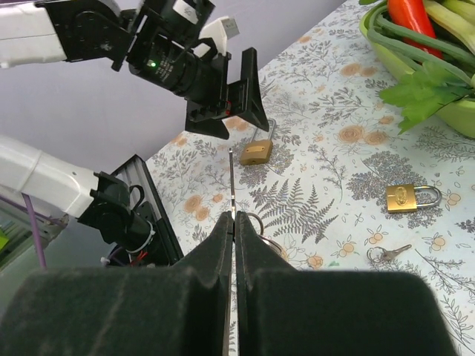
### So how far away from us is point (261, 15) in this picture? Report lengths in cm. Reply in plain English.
About 73.6 centimeters.

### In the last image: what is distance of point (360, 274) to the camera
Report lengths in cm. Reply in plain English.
Depth: 3.4 centimeters.

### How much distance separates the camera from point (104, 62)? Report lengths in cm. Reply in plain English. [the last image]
Approximately 64.2 centimeters.

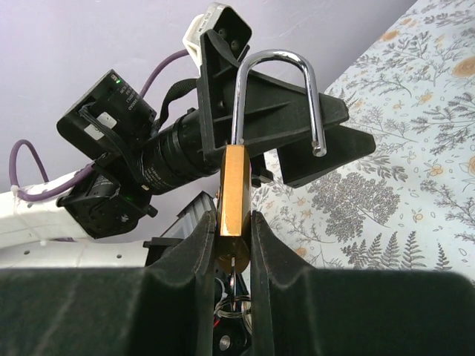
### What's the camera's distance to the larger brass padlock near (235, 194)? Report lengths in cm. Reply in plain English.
The depth is 12.1 centimeters.

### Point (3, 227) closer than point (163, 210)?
Yes

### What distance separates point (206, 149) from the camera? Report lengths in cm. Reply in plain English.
Estimated at 18.1 centimeters.

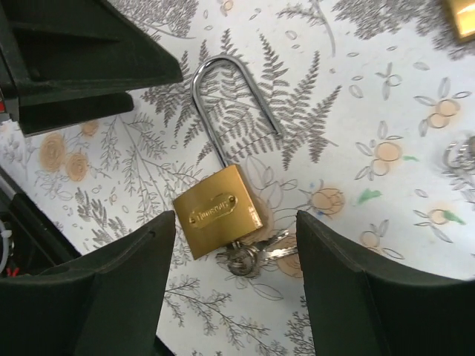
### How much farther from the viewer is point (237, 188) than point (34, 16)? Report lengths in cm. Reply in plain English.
Looks like 7.1 centimeters.

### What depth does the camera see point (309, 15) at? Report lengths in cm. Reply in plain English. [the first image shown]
It's about 78.8 centimeters away.

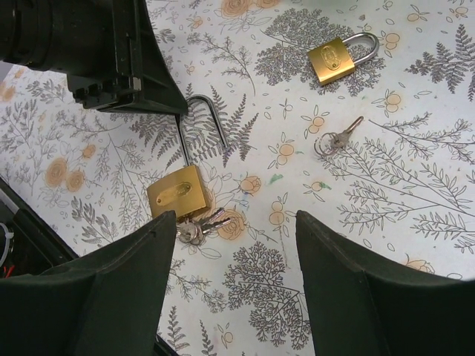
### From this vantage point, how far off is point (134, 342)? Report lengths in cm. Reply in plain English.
It's 9.1 centimeters away.

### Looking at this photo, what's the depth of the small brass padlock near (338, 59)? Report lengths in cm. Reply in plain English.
Depth: 25.0 centimeters.

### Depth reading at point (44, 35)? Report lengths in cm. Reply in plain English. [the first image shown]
Roughly 29.6 centimeters from the viewpoint.

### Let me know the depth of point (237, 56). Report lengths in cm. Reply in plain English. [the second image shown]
Point (237, 56) sits about 27.6 centimeters away.

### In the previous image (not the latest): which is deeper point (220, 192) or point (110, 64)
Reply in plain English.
Point (220, 192) sits farther back.

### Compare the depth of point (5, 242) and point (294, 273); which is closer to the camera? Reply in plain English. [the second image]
That's point (294, 273).

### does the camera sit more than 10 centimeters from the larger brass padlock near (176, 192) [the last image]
Yes

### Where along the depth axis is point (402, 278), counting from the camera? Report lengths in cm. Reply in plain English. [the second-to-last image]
I'd estimate 6.8 centimeters.

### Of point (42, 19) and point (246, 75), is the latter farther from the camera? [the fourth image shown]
Yes

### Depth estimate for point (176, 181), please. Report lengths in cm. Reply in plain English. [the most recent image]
Approximately 27.3 centimeters.

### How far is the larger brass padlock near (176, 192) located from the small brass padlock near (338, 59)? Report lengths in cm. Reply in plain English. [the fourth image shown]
Roughly 18.5 centimeters.

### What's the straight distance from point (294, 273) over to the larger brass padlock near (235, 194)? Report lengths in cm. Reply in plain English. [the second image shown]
That's roughly 5.4 centimeters.

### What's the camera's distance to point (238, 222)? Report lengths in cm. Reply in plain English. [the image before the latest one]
18.4 centimeters or so.

